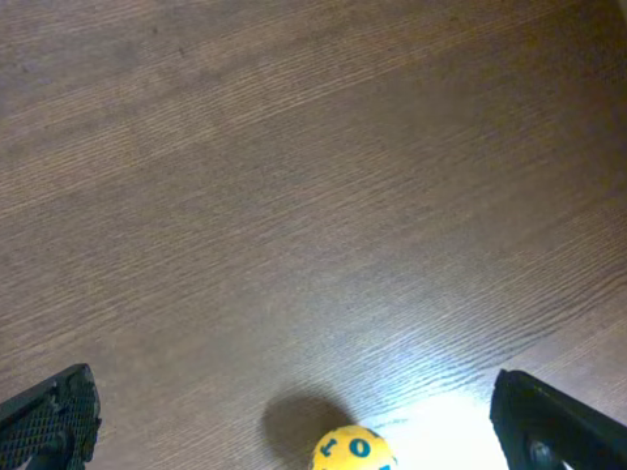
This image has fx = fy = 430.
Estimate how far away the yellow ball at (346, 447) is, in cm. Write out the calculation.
Actual size ≈ 4.9 cm
Edges: (316, 447), (388, 447)
Size in the image = 388 - 316 = 72 px
Distance from the camera = focal length · actual size / size in the image = 430 · 4.9 / 72 = 29.3 cm
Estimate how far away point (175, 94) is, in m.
0.32
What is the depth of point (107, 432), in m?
0.30
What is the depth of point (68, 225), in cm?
30.1
